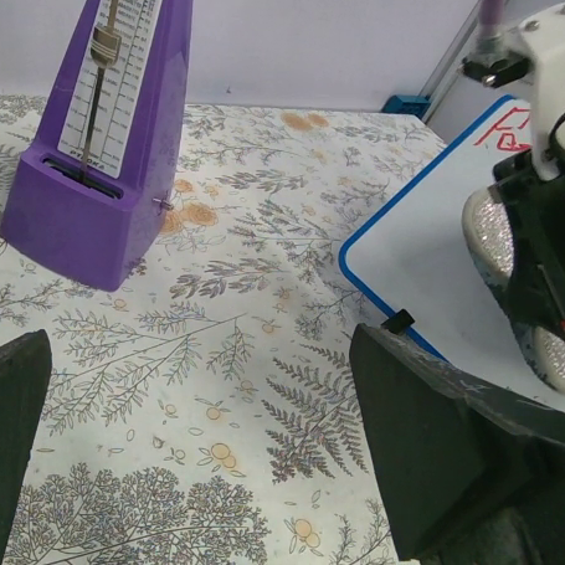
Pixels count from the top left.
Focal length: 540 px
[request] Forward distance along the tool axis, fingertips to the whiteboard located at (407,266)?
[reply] 0.189 m.
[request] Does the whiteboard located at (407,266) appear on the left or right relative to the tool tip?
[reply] Right.
